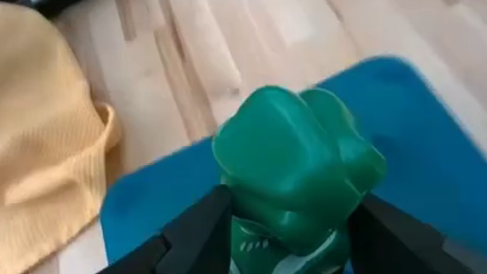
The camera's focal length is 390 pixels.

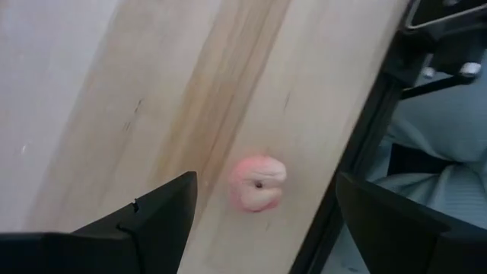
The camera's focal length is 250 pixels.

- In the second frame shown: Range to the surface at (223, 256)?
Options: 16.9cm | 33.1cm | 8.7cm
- 16.9cm
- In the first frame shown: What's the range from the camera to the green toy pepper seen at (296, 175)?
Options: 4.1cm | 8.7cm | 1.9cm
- 8.7cm
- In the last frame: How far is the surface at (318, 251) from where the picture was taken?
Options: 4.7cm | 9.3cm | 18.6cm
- 18.6cm
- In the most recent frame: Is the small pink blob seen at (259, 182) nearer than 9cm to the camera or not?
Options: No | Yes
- No
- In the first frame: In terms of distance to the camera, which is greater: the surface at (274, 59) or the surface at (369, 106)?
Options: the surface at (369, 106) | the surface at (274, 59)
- the surface at (274, 59)
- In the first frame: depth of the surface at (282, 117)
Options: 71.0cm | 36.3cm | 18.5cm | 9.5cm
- 9.5cm
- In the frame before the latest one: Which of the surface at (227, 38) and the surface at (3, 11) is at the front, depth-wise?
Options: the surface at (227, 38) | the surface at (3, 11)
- the surface at (227, 38)
